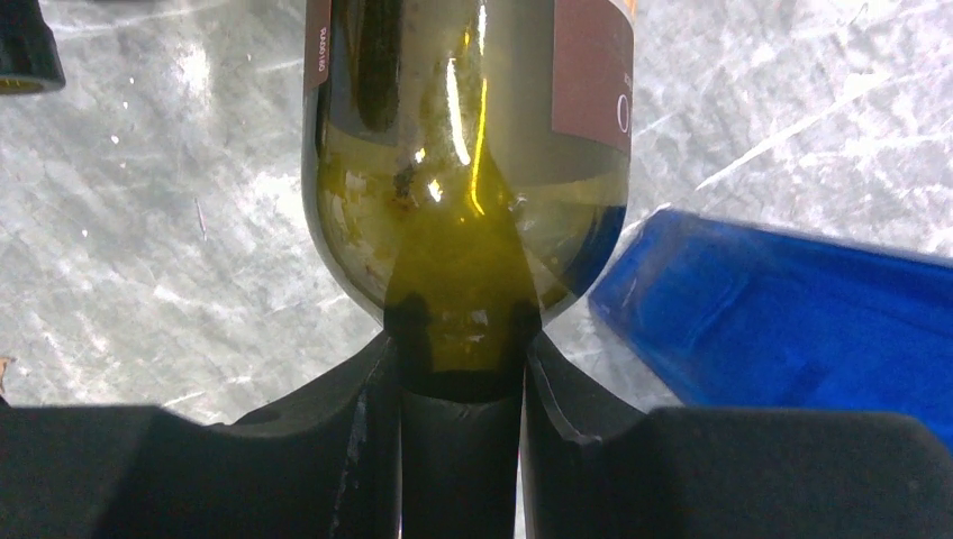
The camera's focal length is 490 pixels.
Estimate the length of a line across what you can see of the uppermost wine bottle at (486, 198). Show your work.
True size ≈ 7.0 cm
Edges: (304, 195), (625, 202)
Size in pixels = √((625 - 304)² + (202 - 195)²) = 321 px
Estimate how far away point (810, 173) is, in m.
0.229
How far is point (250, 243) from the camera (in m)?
0.220
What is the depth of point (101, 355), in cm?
22.6
